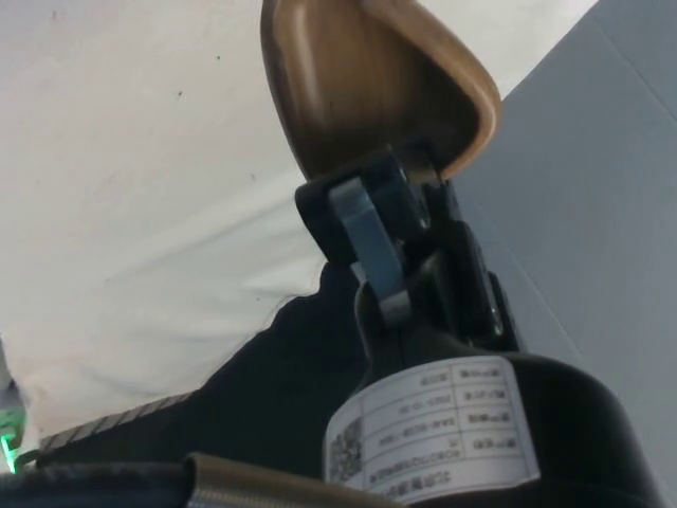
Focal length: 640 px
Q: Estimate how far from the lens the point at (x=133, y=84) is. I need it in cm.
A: Estimated at 37.2 centimeters.
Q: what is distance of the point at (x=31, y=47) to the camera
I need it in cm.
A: The depth is 31.2 centimeters.
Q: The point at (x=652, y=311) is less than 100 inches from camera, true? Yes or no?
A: yes
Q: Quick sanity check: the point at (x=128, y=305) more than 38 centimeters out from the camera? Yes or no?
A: yes
